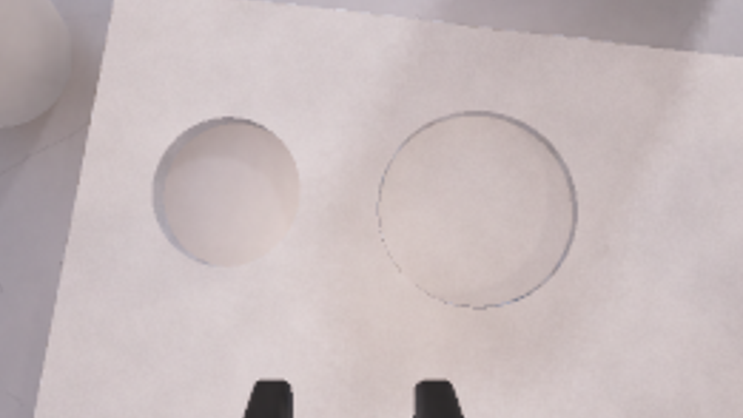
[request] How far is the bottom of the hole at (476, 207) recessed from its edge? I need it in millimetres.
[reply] 7 mm.
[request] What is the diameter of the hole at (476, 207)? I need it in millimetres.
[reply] 54 mm.
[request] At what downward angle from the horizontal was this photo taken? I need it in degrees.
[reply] 84 deg.
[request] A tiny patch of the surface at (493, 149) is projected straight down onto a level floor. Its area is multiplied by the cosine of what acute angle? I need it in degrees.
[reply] 0 deg.
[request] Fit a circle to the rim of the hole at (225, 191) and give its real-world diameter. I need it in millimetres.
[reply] 42 mm.
